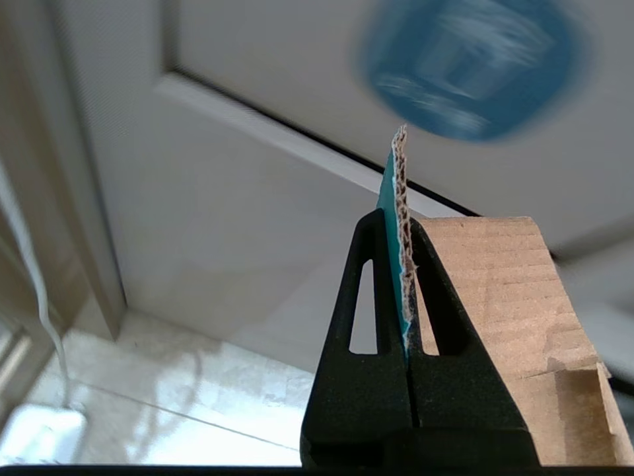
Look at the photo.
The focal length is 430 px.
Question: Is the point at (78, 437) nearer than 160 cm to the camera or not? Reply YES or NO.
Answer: YES

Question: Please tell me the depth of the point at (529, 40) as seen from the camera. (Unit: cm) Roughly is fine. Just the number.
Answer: 18

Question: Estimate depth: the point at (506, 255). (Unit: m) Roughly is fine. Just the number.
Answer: 0.15

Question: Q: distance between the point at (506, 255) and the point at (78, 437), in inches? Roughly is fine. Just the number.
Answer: 31

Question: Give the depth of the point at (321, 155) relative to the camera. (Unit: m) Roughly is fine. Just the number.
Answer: 0.28

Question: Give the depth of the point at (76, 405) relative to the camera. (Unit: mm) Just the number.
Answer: 711

